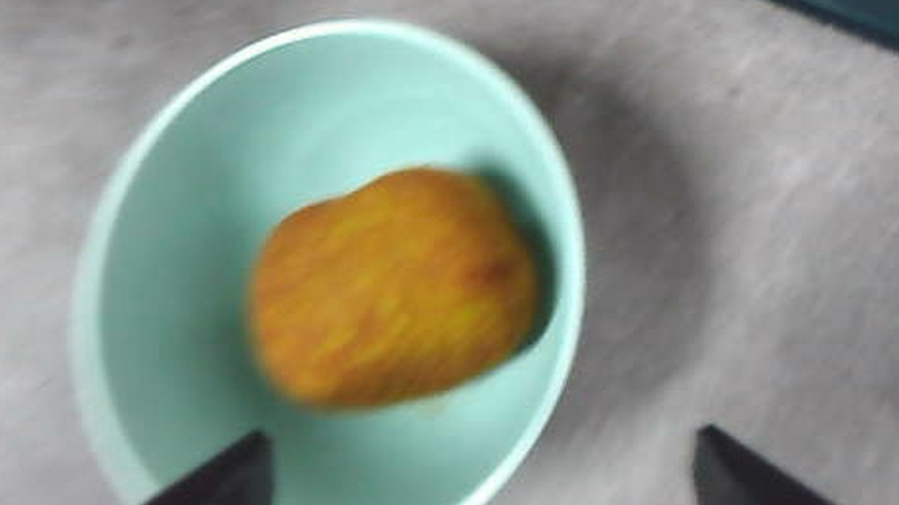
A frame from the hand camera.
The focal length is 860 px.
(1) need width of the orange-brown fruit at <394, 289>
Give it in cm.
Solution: 7.2 centimeters.
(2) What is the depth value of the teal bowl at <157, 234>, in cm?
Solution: 21.7 centimeters.
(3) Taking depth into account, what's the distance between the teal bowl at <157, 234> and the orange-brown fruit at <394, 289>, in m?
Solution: 0.067 meters.
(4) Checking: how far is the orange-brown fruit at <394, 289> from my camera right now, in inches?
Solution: 7.7 inches.
